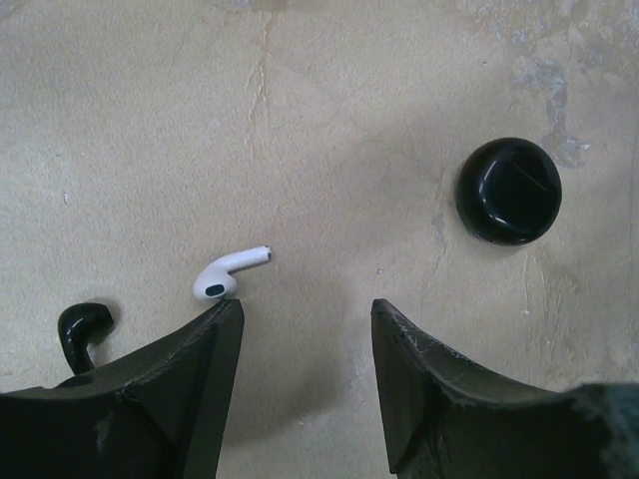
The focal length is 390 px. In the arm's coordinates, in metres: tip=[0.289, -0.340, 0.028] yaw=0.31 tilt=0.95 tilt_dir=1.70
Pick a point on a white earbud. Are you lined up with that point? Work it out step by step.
White earbud: pixel (214, 284)
Where the gripper would land, going straight down: (296, 306)
Offset right in the picture ≈ -0.033 m
Offset up in the picture ≈ 0.008 m
Picture right, in the arm's axes = (cos(yaw), sin(yaw)) = (cos(0.31), sin(0.31)) = (0.952, 0.305)
Picture up, in the arm's axes = (-sin(yaw), cos(yaw)) = (-0.305, 0.952)
Move = offset right * picture right + offset up * picture up = -0.033 * (0.952, 0.305) + 0.008 * (-0.305, 0.952) = (-0.034, -0.002) m
Goal = tip + move = (0.289, -0.340) + (-0.034, -0.002) = (0.255, -0.342) m
Distance to move = sqrt((-0.034)^2 + (-0.002)^2) = 0.034 m
Lined up (within 0.02 m)? 0.034 >= 0.02, so no
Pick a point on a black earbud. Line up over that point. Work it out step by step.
Black earbud: pixel (85, 323)
Where the gripper would land, going straight down: (296, 306)
Offset right in the picture ≈ -0.075 m
Offset up in the picture ≈ -0.004 m
Picture right, in the arm's axes = (cos(yaw), sin(yaw)) = (cos(0.31), sin(0.31)) = (0.952, 0.305)
Picture up, in the arm's axes = (-sin(yaw), cos(yaw)) = (-0.305, 0.952)
Move = offset right * picture right + offset up * picture up = -0.075 * (0.952, 0.305) + (-0.004) * (-0.305, 0.952) = (-0.070, -0.027) m
Goal = tip + move = (0.289, -0.340) + (-0.070, -0.027) = (0.219, -0.367) m
Distance to move = sqrt((-0.070)^2 + (-0.027)^2) = 0.075 m
Lined up before moving (within 0.02 m)? 0.075 >= 0.02, so no
